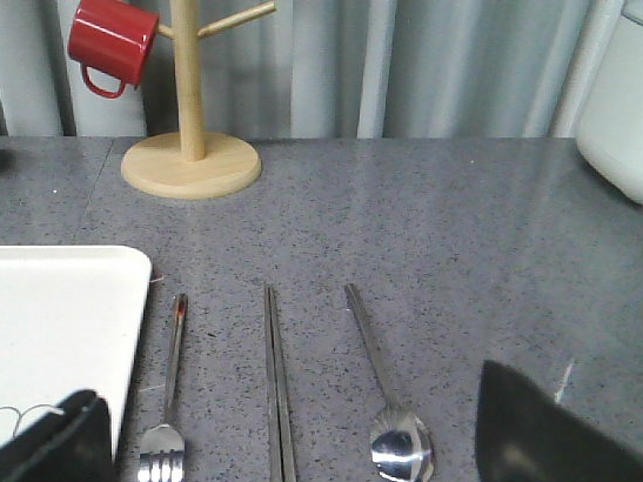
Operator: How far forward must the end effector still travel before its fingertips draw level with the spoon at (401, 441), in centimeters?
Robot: 18.7 centimeters
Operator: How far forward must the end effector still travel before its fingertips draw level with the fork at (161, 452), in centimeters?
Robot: 17.3 centimeters
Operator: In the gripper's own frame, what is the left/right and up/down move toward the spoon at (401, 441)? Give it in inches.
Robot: 2.5 inches right / 5.7 inches down
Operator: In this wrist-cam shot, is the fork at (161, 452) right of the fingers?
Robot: no
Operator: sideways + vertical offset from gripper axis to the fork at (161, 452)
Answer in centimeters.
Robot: 7.5 centimeters left / 14.1 centimeters down
